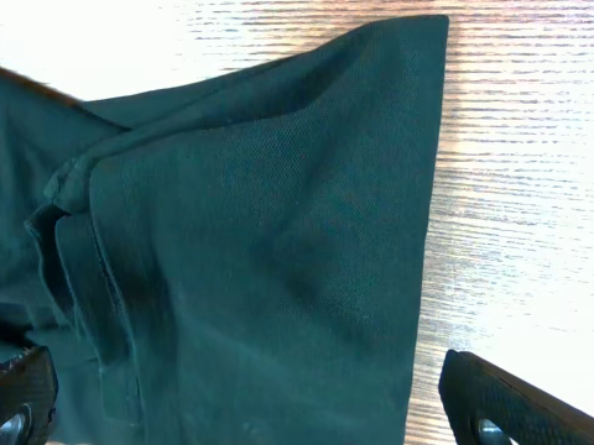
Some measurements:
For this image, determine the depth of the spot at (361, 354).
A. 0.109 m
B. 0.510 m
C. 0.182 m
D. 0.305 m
C.
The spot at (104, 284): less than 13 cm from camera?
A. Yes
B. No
B.
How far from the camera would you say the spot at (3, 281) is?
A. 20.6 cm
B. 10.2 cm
A.
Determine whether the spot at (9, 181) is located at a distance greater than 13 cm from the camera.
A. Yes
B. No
A.
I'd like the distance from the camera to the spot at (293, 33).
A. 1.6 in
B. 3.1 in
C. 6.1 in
C.
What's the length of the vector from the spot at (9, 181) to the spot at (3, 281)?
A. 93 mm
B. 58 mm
B.
